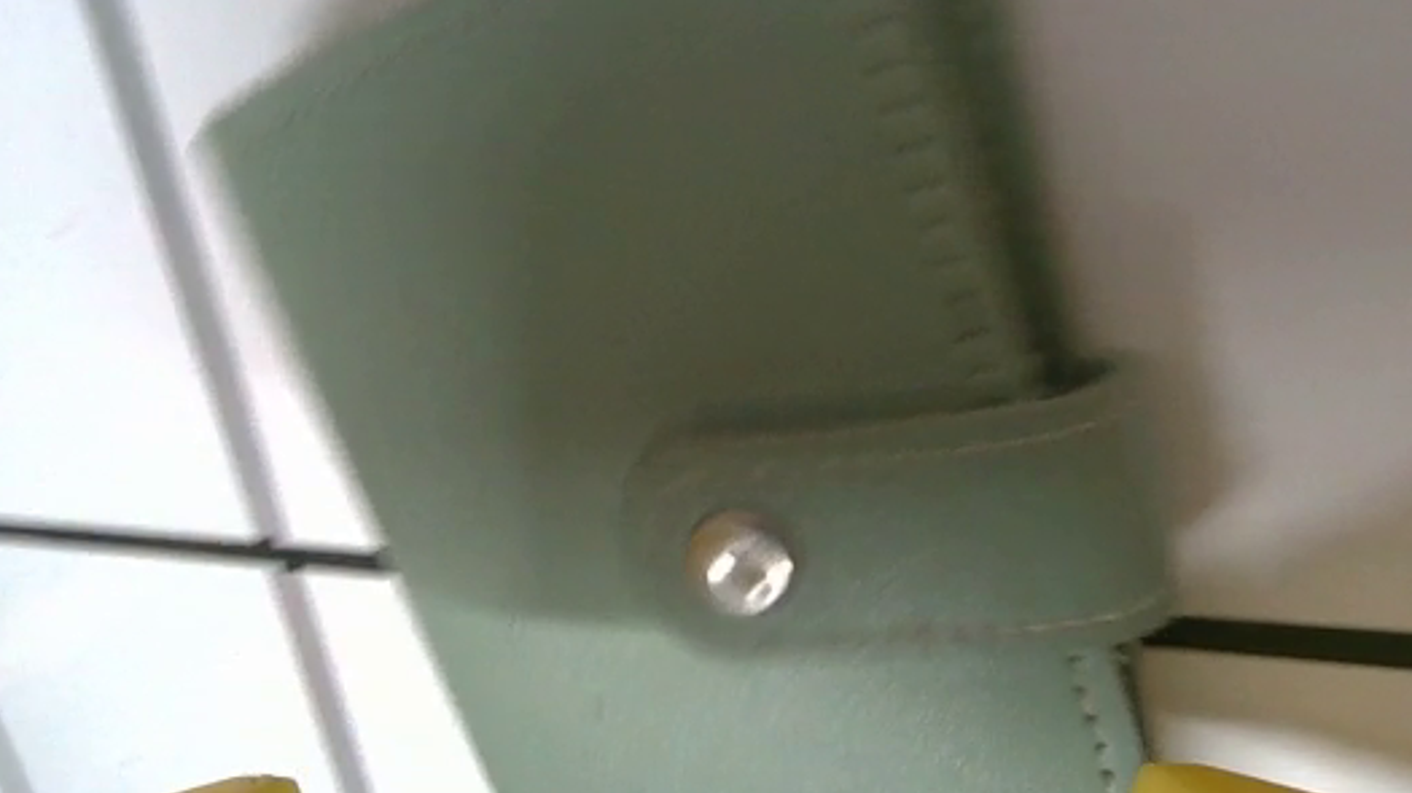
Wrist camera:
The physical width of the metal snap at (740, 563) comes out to 1.0 centimetres.
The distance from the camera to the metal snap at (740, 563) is 9.6 centimetres.
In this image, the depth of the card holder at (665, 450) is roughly 9.7 centimetres.
